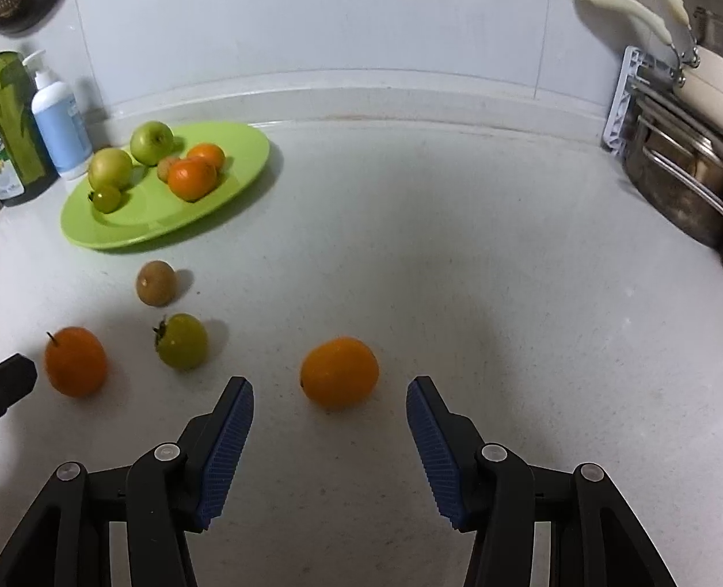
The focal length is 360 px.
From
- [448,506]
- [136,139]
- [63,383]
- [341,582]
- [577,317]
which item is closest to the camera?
[448,506]

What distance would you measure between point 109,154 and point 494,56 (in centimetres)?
44.9

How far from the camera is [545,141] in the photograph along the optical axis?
1.280 feet

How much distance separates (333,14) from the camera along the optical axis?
30.6 centimetres

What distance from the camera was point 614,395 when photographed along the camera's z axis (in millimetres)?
168

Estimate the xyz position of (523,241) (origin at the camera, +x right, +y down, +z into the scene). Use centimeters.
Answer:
(12.6, -3.9, 25.3)

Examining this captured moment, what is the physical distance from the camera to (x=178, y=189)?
0.251 meters

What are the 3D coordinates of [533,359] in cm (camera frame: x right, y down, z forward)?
(10.0, 3.8, 18.6)

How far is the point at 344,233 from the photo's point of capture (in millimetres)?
253

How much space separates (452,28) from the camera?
32.0 centimetres

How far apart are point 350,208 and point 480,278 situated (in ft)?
0.377

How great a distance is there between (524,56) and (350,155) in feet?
0.894

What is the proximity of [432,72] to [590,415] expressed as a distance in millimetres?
394

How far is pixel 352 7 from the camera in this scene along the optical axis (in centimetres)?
30.1

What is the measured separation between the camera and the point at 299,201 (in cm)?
27.8

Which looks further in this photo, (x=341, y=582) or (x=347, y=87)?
(x=347, y=87)

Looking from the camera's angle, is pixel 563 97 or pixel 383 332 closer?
pixel 383 332
